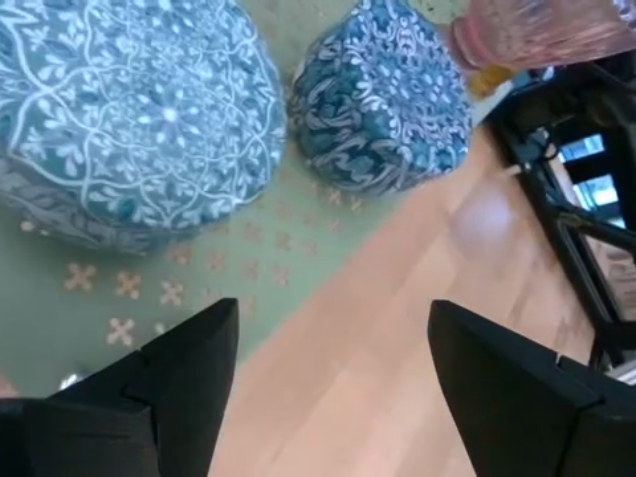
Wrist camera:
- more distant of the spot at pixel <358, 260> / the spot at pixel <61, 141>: The spot at pixel <358, 260>
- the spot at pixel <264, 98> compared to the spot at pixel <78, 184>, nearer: The spot at pixel <78, 184>
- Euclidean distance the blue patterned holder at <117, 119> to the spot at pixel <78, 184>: 13 mm
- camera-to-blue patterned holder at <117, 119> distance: 69 mm
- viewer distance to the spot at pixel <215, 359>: 83 mm
